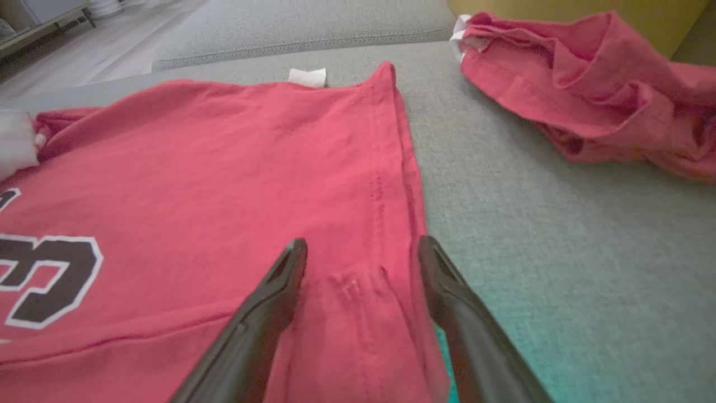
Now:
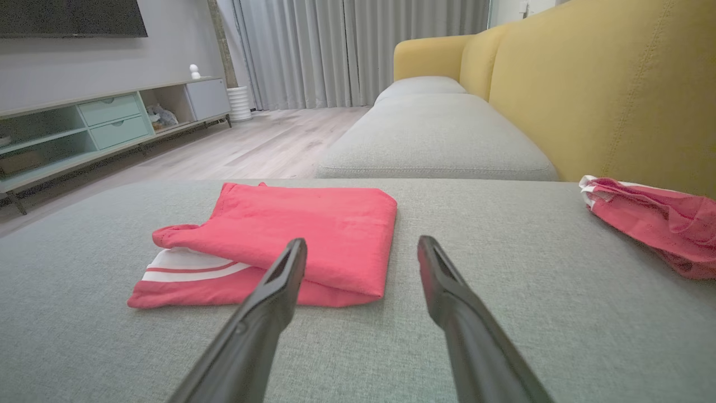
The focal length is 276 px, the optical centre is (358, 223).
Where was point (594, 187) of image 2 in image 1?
[465, 30]
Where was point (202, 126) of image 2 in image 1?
[56, 32]
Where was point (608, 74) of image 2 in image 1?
out of view
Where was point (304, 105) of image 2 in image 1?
out of view
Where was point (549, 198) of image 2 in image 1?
[417, 62]
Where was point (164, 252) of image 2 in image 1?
out of view
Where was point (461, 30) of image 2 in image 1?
out of view
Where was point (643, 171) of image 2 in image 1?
[558, 19]
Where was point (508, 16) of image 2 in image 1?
out of view
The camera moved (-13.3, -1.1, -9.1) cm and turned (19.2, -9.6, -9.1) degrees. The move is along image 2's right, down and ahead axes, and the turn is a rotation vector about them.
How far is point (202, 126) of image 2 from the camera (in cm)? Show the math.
Match in image 1: (56, 32)
Lens distortion: too large to triangulate
Depth by eye: about 293.5 cm
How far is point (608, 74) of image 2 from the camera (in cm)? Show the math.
Match in image 1: out of view, so can't triangulate
Depth by eye: about 46.1 cm
